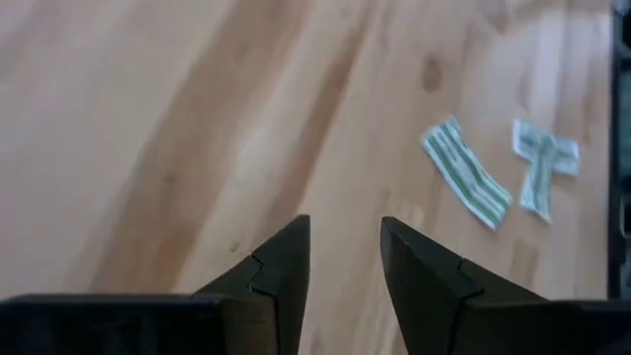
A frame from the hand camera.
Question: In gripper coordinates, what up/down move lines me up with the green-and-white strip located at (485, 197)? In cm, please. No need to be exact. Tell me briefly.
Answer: Shift 4 cm down.

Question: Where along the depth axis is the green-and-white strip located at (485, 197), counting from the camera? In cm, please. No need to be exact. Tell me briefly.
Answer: Roughly 26 cm.

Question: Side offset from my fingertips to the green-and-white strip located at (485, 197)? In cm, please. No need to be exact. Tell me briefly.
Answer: Maybe 12 cm to the right.

